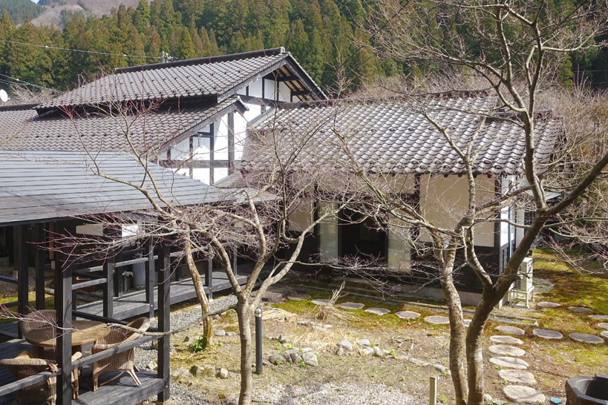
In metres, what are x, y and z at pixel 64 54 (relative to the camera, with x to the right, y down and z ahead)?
(-17.42, -10.80, 34.74)

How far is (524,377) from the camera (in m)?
7.47

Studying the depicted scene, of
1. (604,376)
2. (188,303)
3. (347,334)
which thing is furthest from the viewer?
(188,303)

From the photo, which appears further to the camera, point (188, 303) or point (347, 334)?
point (188, 303)

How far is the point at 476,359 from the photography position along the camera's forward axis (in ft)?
16.6

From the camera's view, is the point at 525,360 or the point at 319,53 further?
the point at 319,53

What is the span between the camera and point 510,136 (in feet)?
38.4

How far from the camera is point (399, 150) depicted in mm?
12125

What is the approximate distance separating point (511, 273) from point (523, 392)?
3.60 metres

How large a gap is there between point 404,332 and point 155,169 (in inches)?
218

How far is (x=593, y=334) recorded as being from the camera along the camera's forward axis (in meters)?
9.65

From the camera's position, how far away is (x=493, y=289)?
4544 millimetres

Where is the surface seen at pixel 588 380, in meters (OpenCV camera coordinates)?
(3.57, 2.24, 6.45)

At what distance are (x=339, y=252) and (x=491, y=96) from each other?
5431mm

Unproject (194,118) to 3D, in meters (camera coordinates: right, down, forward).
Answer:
(-2.90, -2.22, 12.78)

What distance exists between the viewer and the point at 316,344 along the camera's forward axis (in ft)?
28.1

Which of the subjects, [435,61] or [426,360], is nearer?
[435,61]

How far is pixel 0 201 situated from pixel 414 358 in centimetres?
644

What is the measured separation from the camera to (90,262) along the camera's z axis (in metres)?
11.7

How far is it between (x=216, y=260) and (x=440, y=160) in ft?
19.8

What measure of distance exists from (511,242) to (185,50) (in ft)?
82.7

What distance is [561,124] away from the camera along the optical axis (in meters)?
10.6

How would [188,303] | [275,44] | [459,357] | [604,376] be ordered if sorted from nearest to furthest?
[459,357] → [604,376] → [188,303] → [275,44]
